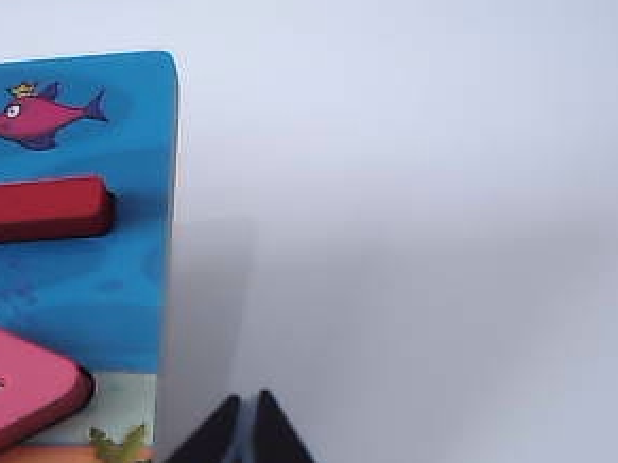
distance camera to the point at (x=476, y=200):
33.1 cm.
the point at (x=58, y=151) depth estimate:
25.2 cm.
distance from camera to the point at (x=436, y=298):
29.4 cm.
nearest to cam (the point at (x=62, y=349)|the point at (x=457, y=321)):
The point at (x=62, y=349).
